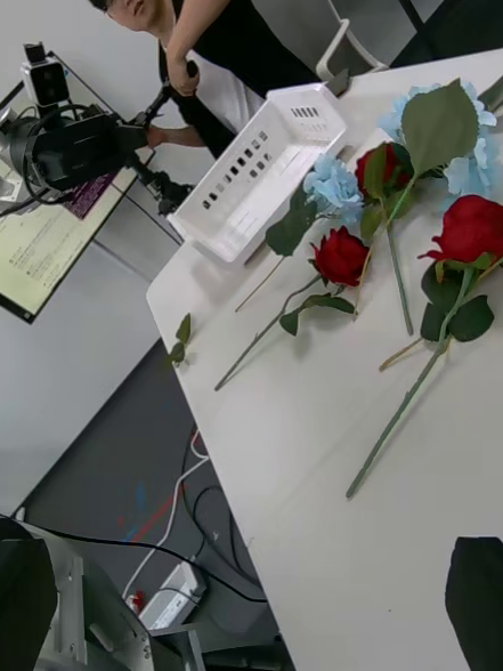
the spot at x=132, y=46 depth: 2.2m
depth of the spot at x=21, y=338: 2.5m
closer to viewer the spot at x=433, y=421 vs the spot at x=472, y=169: The spot at x=433, y=421
